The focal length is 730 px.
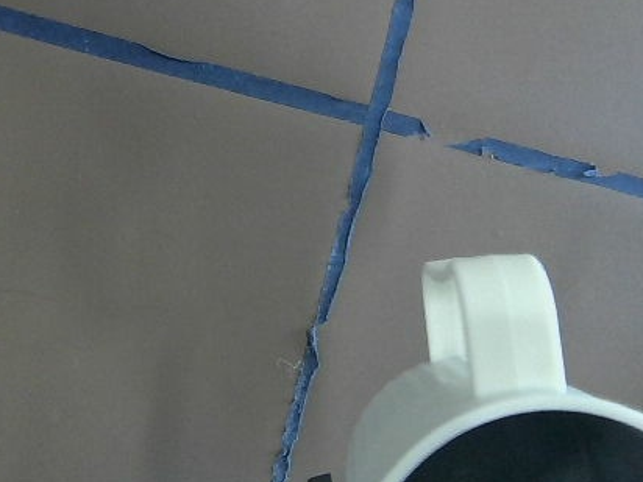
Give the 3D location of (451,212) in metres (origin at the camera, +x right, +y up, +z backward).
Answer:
(0.065, 0.014, -0.363)

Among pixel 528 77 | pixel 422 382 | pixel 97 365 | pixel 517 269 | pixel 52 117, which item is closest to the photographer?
pixel 517 269

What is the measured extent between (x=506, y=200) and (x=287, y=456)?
0.169 meters

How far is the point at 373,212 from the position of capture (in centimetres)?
35.3

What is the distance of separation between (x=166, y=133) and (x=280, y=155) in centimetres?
5.3

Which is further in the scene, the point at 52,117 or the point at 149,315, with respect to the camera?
the point at 149,315

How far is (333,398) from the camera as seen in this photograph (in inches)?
14.52

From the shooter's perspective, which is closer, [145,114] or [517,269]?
[517,269]

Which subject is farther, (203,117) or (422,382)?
(203,117)

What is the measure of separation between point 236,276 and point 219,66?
9.8 centimetres

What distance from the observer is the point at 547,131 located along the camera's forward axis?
0.366 m

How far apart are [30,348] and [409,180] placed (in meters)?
0.192

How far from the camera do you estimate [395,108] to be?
0.344 m

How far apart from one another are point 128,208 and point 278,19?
10.8 centimetres

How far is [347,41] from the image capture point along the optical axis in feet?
1.087

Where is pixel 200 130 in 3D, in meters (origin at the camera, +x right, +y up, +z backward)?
(-0.054, 0.050, -0.324)

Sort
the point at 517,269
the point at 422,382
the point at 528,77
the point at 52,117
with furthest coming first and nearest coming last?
the point at 528,77 → the point at 52,117 → the point at 422,382 → the point at 517,269

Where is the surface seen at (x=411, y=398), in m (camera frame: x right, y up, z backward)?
(0.024, -0.042, -0.195)

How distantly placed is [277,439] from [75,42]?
21.0cm

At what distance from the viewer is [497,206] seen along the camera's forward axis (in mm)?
369

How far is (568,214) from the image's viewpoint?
0.380 m

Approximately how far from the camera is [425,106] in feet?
1.140

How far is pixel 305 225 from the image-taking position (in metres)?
0.346
